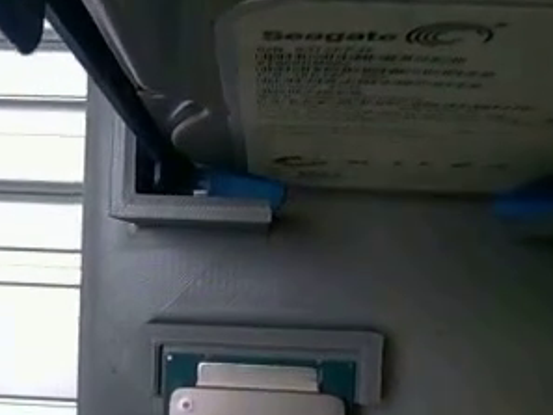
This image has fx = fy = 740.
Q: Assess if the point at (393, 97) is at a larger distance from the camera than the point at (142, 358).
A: No
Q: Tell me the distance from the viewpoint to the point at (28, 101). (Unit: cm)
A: About 18.9 centimeters from the camera.
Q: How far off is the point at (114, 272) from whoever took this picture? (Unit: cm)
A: Estimated at 17.9 centimeters.
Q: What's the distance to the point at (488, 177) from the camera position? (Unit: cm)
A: Looks like 15.4 centimeters.
